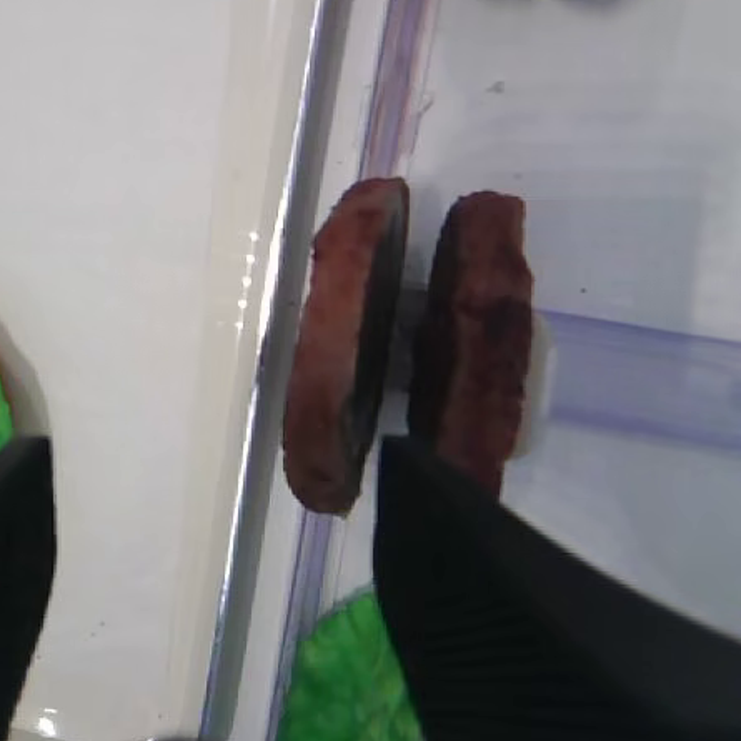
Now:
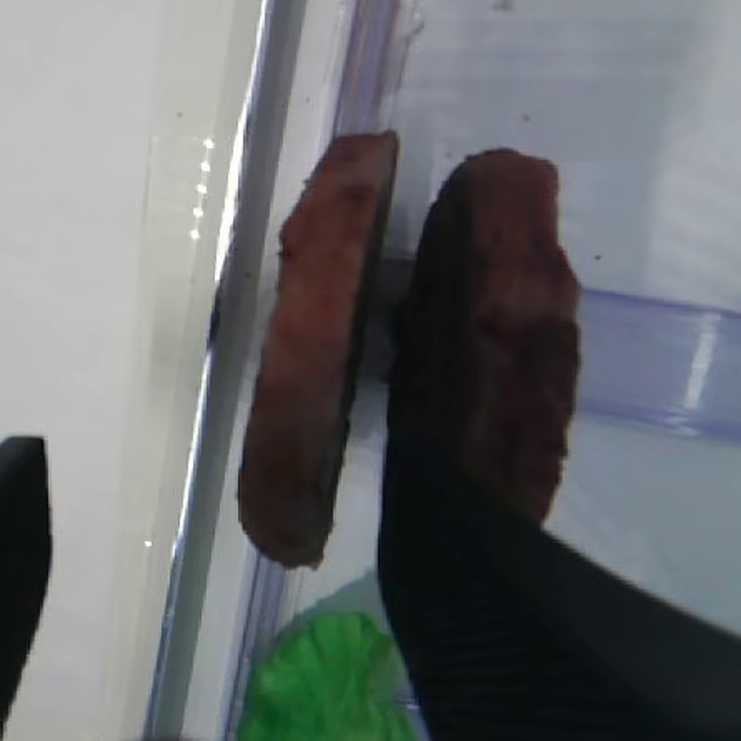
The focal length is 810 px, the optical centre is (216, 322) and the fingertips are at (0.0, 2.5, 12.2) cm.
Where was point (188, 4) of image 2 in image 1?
[245, 88]
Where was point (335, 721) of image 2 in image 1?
[370, 687]
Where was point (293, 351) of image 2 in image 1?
[321, 322]
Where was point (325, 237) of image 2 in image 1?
[344, 242]
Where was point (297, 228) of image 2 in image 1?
[324, 238]
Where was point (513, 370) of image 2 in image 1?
[482, 336]
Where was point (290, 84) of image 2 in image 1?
[325, 150]
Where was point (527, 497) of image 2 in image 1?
[495, 431]
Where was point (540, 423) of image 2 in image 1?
[503, 373]
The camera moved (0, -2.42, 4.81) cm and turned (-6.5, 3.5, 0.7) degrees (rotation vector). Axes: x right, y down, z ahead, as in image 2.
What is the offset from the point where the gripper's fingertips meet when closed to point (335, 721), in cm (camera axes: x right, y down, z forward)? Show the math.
Match in image 1: (370, 687)
Lens distortion: small
With the camera's turn undone = (370, 687) rotated by (6.5, -3.5, -0.7) degrees = (317, 577)
Shift in y = 577 - 721 = -144 px
Pixels from centre = 577 - 322 = 255 px
Depth = (focal length × move down - pixels from centre × move ahead) / shift = (810 × (-2.42) - 255 × 4.81) / (-144) = (-1960.2 - 1226.55) / (-144) = -3186.75 / (-144) = 22.1 cm
Right of the camera = (x - centre x) × depth / focal length = (335 - 216) × 22.1 / 810 = 3.2 cm
Down from the camera = (y - centre y) × depth / focal length = (721 - 322) × 22.1 / 810 = 10.9 cm
Offset = (right, down, depth) - fingertips = (3.2, 10.9, 22.1) - (0.0, 2.5, 12.2) = (3.2, 8.4, 9.9) cm
Between the fingers? no
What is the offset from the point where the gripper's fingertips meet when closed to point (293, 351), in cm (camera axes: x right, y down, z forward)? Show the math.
Match in image 1: (321, 322)
Lens distortion: small
With the camera's turn undone = (321, 322) rotated by (6.5, -3.5, -0.7) degrees = (271, 229)
Shift in y = 229 - 351 = -122 px
Pixels from centre = 229 - 322 = -93 px
Depth = (focal length × move down - pixels from centre × move ahead) / shift = (810 × (-2.42) - (-93) × 4.81) / (-122) = (-1960.2 - (-447.33)) / (-122) = -1512.87 / (-122) = 12.4 cm
Right of the camera = (x - centre x) × depth / focal length = (293 - 216) × 12.4 / 810 = 1.2 cm
Down from the camera = (y - centre y) × depth / focal length = (351 - 322) × 12.4 / 810 = 0.4 cm
Offset = (right, down, depth) - fingertips = (1.2, 0.4, 12.4) - (0.0, 2.5, 12.2) = (1.2, -2.1, 0.2) cm
Between the fingers? no
